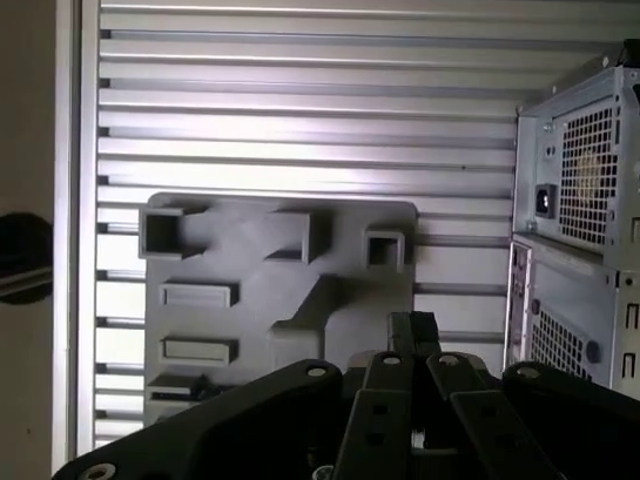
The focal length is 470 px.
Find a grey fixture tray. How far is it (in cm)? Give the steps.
Location: (262, 285)
Edge pixels: (147, 309), (411, 309)
Size in the image = 411 - 147 = 264 px
True size: about 21.4 cm
Depth = focal length * true size / size in the image = 470 * 21.4 / 264 = 38.1 cm
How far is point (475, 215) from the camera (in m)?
0.37
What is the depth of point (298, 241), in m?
0.37
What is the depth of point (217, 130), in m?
0.38
